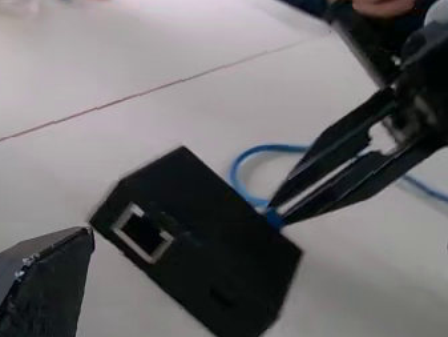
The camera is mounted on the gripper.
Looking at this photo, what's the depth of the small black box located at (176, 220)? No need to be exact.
6 in
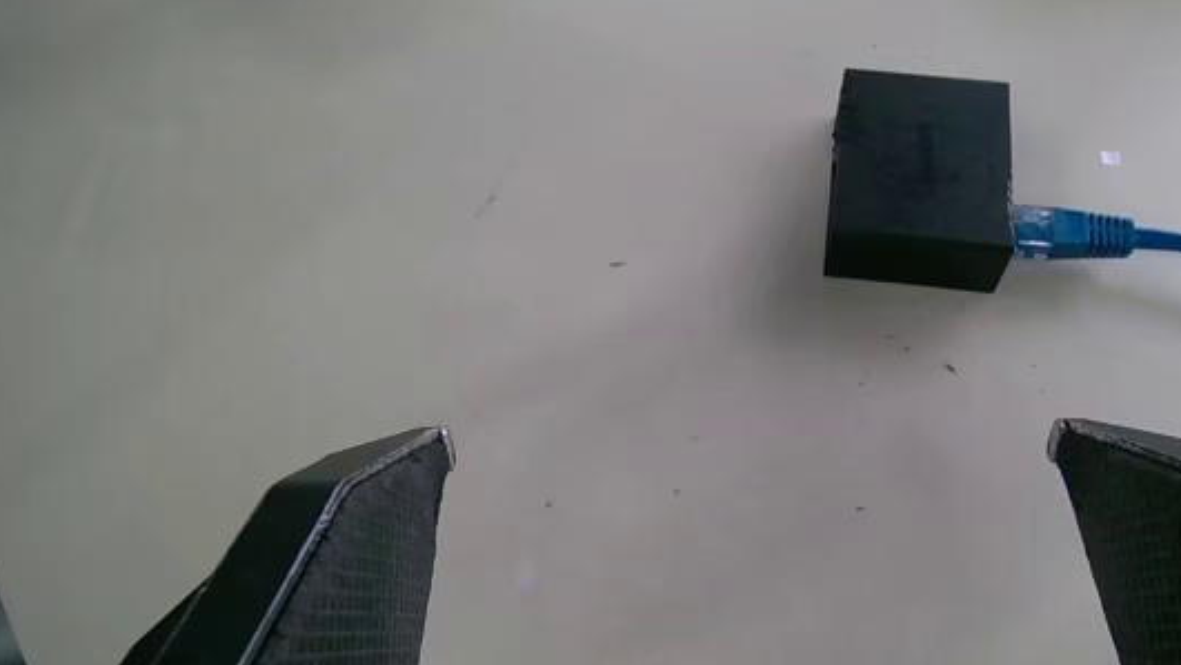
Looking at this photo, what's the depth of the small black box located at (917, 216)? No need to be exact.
8 in
